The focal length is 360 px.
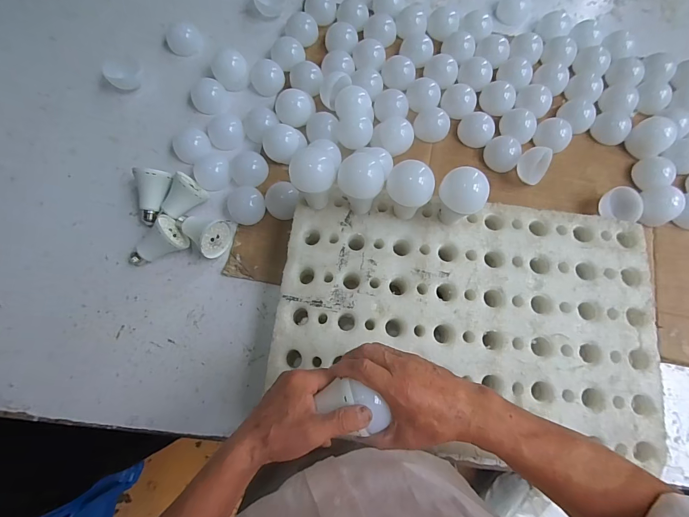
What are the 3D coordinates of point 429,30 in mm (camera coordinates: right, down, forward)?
(174, -467, 733)

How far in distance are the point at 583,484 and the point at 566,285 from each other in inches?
11.91

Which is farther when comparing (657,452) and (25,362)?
(25,362)

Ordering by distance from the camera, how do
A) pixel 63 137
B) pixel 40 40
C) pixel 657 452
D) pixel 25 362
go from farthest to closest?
pixel 40 40 → pixel 63 137 → pixel 25 362 → pixel 657 452

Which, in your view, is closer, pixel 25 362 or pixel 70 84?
pixel 25 362

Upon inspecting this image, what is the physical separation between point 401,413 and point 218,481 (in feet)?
0.546

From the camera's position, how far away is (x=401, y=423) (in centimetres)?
33.4

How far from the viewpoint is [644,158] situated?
2.191 ft

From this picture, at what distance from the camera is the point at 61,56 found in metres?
0.750

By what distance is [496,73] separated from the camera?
72.4 cm

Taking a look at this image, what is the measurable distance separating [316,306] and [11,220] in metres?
0.580

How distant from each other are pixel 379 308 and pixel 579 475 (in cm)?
28.5

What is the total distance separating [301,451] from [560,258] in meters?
0.473

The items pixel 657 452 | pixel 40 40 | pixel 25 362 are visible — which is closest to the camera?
pixel 657 452

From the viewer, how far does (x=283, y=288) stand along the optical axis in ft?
1.753

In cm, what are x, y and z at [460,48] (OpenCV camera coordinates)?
(23.2, -42.0, 71.7)

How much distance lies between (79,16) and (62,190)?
1.413ft

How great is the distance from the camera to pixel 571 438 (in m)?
0.333

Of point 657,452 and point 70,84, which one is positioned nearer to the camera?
point 657,452

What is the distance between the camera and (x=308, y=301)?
526 mm

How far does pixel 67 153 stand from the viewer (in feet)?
2.153

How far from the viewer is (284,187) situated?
0.618 m

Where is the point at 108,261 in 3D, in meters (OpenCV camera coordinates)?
(-0.406, 0.005, 0.617)
